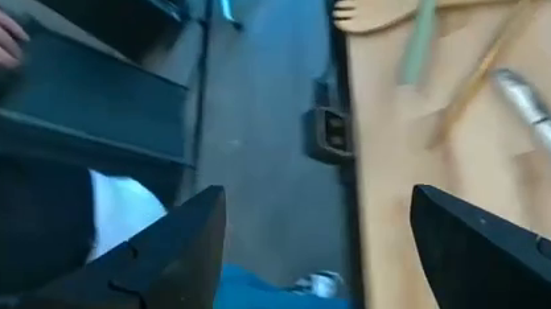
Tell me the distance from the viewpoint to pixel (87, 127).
206.6 centimetres
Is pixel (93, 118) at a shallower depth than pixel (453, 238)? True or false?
false
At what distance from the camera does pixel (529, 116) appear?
31.7 centimetres
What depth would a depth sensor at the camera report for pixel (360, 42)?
46.2 centimetres
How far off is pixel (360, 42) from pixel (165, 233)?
42.3 centimetres
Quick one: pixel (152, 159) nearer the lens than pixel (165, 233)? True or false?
false
